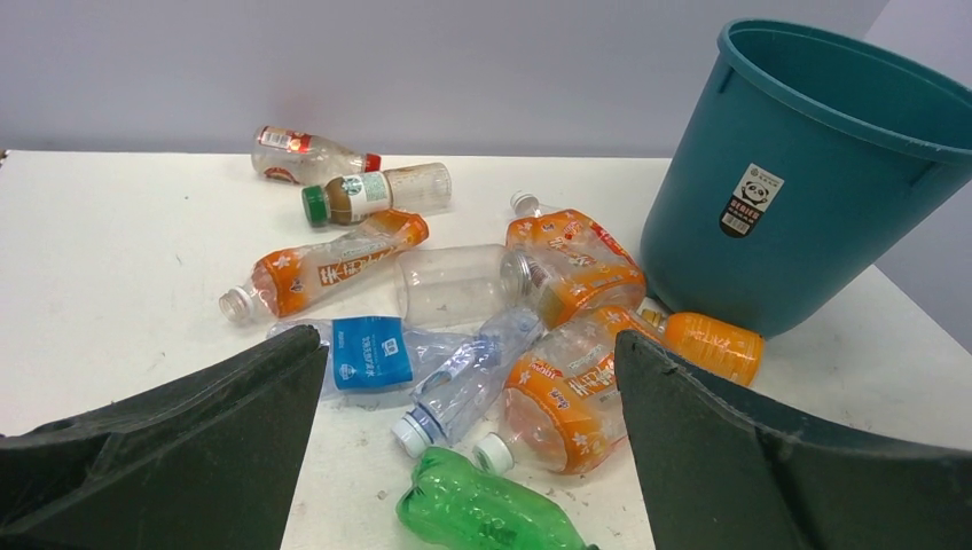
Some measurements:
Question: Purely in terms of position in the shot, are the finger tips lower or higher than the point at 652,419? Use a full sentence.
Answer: In the shot, the finger tips appear higher than the point at 652,419.

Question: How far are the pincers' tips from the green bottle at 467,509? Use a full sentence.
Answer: The separation between the fingertips and the green bottle at 467,509 measures 22.9cm.

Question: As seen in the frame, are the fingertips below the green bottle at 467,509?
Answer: No.

